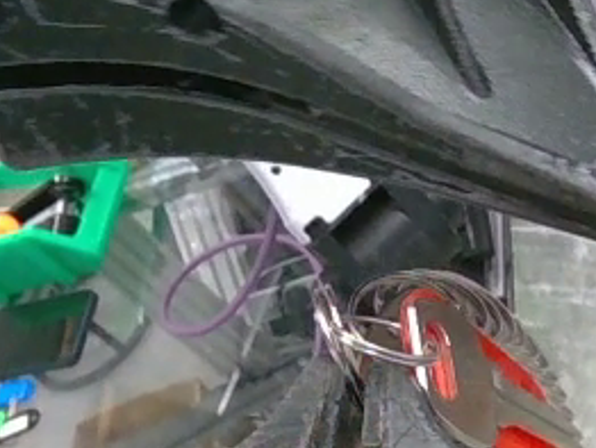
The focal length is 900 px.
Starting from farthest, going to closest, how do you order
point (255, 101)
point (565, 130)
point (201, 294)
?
1. point (201, 294)
2. point (255, 101)
3. point (565, 130)

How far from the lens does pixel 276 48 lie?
5.49 inches

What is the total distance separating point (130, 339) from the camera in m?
0.788

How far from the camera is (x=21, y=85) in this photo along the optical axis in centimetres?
15.9

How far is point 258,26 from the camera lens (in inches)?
5.46

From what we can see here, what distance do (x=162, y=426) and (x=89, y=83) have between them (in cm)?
58.0

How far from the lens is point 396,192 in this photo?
0.509m

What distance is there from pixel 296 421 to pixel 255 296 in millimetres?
634

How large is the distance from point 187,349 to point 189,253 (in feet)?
0.360

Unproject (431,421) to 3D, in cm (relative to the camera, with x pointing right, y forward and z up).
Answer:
(1.7, 11.0, -2.5)

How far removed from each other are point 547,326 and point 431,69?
0.464m

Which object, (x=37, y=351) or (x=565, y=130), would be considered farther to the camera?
(x=37, y=351)

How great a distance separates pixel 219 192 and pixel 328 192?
0.331 metres

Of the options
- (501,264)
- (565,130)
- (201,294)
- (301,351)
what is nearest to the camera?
(565,130)

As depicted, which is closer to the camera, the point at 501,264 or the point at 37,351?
the point at 501,264

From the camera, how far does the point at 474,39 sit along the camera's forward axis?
14.4 centimetres

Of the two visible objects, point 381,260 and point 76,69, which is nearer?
point 76,69

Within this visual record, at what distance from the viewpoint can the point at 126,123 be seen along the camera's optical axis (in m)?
0.165

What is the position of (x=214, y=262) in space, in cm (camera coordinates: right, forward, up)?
(-7.1, 79.8, -3.4)

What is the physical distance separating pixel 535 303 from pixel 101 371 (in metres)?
0.388

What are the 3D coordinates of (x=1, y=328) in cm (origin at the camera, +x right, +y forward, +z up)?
(-28.2, 88.6, -10.1)

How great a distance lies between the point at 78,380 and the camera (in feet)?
2.608

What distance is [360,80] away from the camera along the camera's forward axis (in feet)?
0.453
